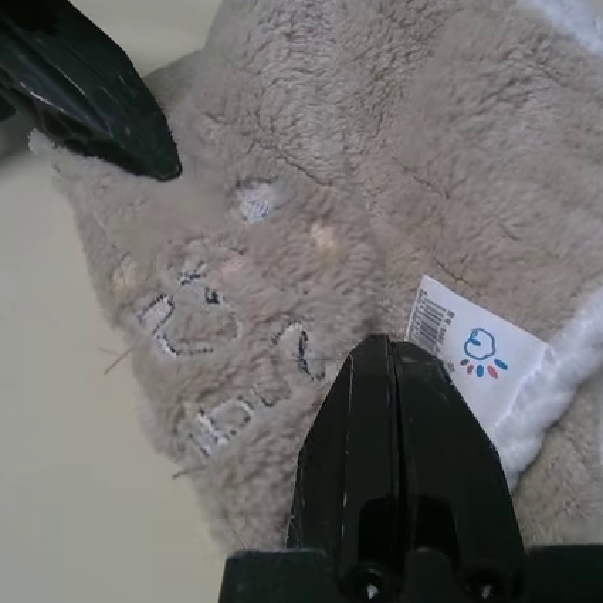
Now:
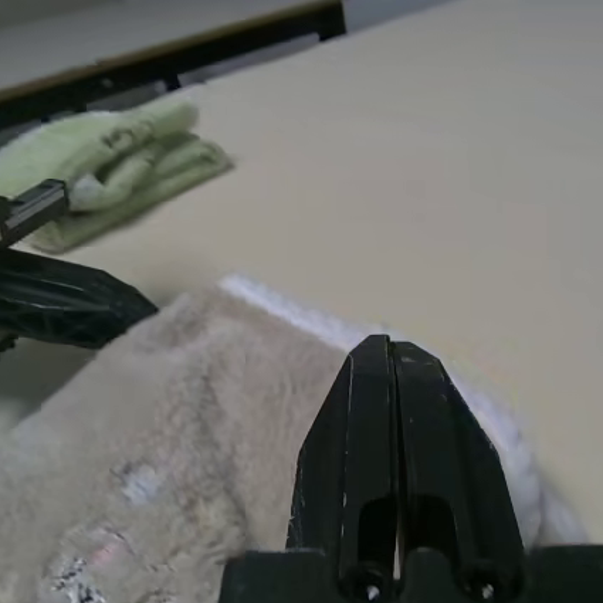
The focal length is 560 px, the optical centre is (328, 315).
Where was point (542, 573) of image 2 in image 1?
on the gripper
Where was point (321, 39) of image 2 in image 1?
out of view
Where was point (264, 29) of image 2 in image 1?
out of view
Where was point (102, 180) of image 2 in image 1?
out of view
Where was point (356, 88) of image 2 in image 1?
out of view
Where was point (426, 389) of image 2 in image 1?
on the gripper
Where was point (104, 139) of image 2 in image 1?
out of view
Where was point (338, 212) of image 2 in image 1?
out of view
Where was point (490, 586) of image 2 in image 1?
on the gripper
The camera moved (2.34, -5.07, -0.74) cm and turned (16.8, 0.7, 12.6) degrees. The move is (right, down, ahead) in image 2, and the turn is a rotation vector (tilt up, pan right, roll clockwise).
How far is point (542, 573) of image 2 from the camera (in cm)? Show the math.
Match in image 1: it moves with the camera, so can't triangulate
Estimated depth ≈ 6.6 cm
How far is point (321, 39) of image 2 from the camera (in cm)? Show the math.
Match in image 1: out of view, so can't triangulate
Estimated depth ≈ 135.6 cm
